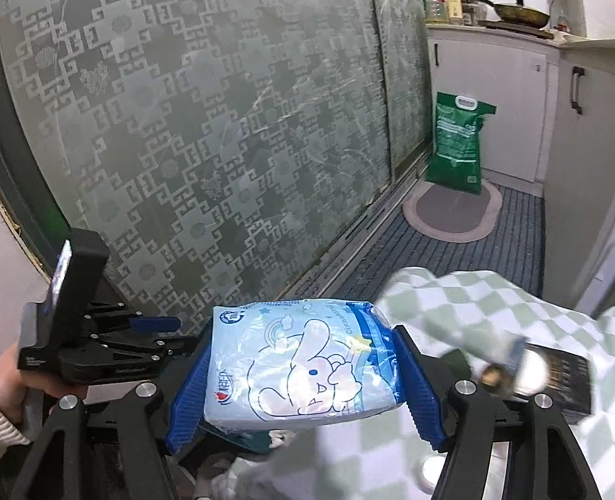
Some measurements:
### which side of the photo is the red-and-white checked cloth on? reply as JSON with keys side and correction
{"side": "right", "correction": "the checked cloth is green and white, not red and white"}

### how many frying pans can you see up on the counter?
one

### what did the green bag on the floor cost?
can't tell from the photo

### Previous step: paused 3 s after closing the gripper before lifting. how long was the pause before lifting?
3 s

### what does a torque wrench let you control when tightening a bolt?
the torque applied

### From where the camera is, is the spot at (185, 399) the more distant one compared to the light blue tissue pack located at (307, 361)? (Y/N)
N

